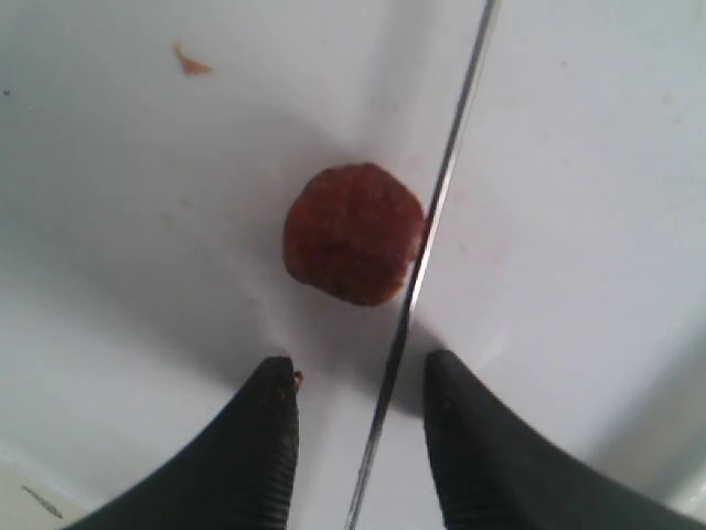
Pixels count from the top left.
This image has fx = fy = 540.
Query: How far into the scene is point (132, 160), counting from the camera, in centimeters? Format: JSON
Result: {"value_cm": 11.6}
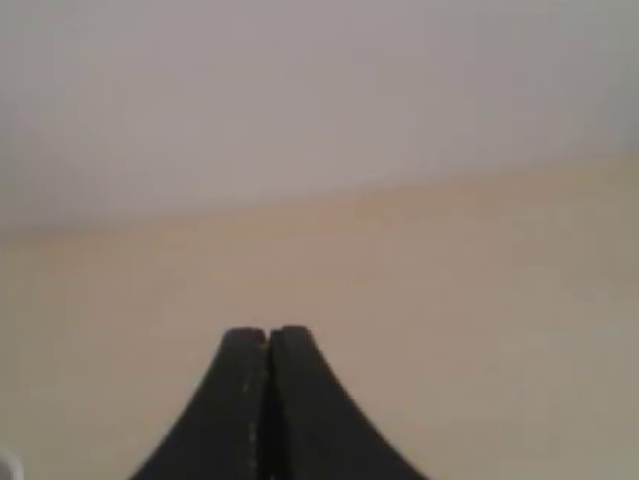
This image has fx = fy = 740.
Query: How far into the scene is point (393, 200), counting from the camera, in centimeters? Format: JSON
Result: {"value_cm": 60.0}
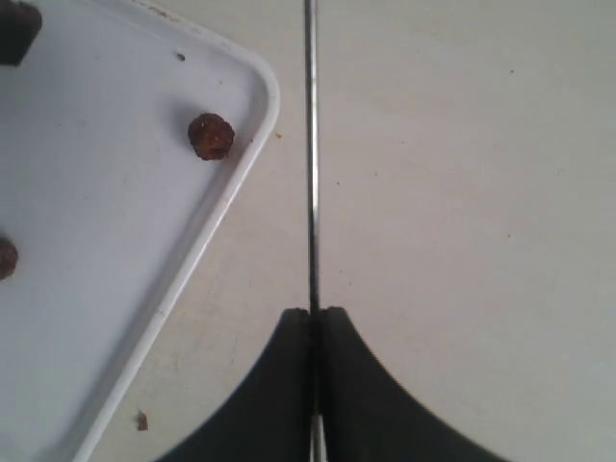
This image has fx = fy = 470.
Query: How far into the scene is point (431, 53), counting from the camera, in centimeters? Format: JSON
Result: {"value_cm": 25.3}
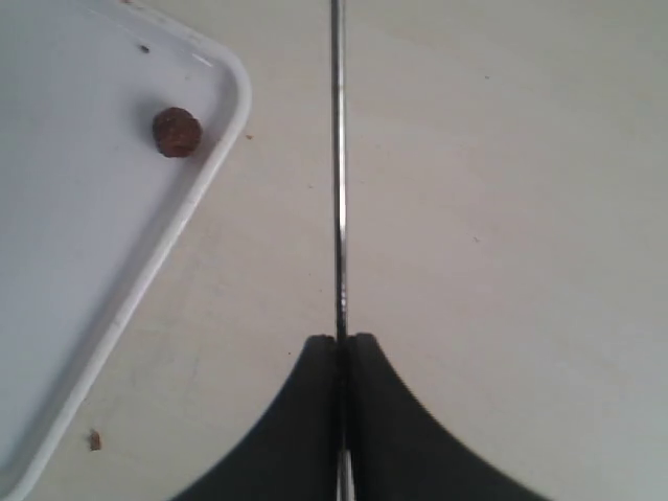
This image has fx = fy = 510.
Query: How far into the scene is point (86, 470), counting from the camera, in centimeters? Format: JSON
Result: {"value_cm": 26.0}
